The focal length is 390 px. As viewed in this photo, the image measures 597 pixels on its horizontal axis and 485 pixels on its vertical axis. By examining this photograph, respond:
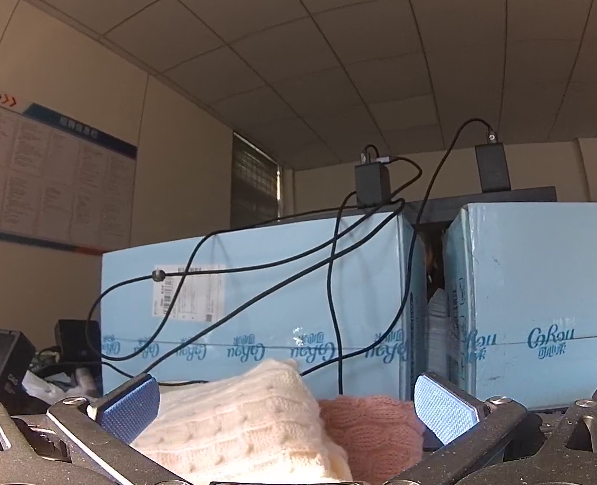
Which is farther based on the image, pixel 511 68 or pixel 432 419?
pixel 511 68

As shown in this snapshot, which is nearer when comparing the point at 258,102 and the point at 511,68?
the point at 511,68

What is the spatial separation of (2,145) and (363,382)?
2005 mm

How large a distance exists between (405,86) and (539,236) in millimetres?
2866

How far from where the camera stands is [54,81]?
71.19 inches

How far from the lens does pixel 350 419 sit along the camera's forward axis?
0.248m

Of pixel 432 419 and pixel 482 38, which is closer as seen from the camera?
pixel 432 419

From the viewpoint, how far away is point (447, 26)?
2.106 m

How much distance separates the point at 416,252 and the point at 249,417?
293mm

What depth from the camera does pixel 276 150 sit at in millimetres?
4075

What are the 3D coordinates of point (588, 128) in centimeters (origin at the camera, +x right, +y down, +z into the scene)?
(291.2, -122.1, 305.6)

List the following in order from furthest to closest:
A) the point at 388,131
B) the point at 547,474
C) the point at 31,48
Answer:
the point at 388,131, the point at 31,48, the point at 547,474

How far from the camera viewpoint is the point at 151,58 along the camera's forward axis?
239.2 cm

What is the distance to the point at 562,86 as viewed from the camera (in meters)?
2.494

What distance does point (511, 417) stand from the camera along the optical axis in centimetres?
8.3

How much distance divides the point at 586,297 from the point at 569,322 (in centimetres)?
3.2

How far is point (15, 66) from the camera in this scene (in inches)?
61.24

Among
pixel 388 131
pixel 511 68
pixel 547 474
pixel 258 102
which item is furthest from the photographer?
pixel 388 131

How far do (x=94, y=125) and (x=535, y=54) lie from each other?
2.968 metres

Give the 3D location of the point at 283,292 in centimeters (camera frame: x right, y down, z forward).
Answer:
(-1.6, 5.5, 43.1)

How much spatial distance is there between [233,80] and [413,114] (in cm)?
157.8

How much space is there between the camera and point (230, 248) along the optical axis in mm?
472

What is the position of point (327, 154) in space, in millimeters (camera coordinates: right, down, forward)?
(310, -954, 4171)
